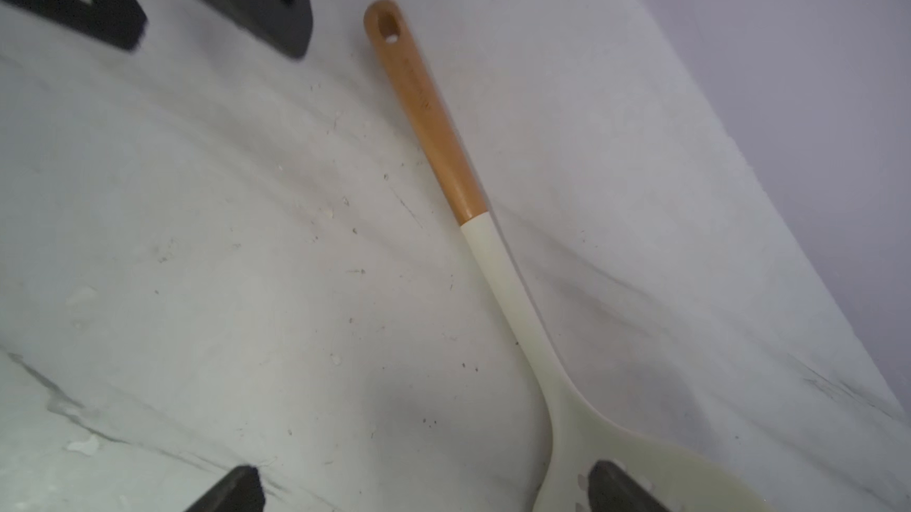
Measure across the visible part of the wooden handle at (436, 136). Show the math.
Real span ≈ 12.1 cm
Edges: (374, 2), (474, 216)
Span in the image = √((474 − 374)² + (216 − 2)²) = 236 px
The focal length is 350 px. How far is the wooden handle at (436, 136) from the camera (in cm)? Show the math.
Depth = focal length × real span ÷ span in the image = 350 × 12.1 ÷ 236 = 17.9 cm
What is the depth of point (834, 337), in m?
0.26
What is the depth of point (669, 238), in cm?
24.1
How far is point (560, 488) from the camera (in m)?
0.18
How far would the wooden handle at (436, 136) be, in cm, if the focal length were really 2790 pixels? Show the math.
Depth = focal length × real span ÷ span in the image = 2790 × 12.1 ÷ 236 = 143.0 cm
